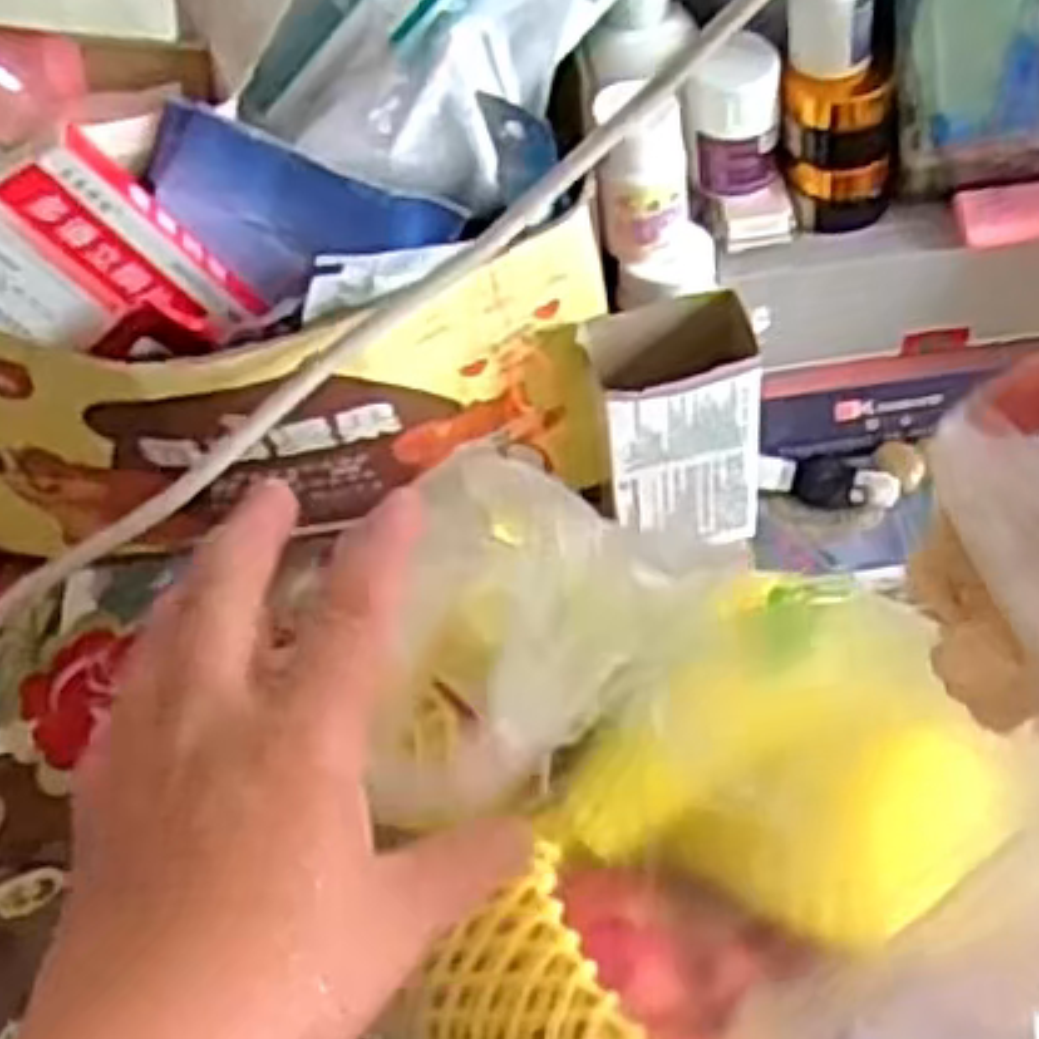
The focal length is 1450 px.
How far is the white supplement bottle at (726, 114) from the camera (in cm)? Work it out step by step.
Edges: (739, 31), (731, 196)
Actual size ≈ 6.5 cm
Apparent size = √((739 − 731)² + (196 − 31)²) = 165 px
Depth = focal length × actual size ÷ apparent size = 1450 × 6.5 ÷ 165 = 57.1 cm
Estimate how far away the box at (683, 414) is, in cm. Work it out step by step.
Edges: (716, 289), (714, 542)
Actual size ≈ 10.3 cm
Apparent size = √((716 − 714)² + (542 − 289)²) = 253 px
Depth = focal length × actual size ÷ apparent size = 1450 × 10.3 ÷ 253 = 59.0 cm
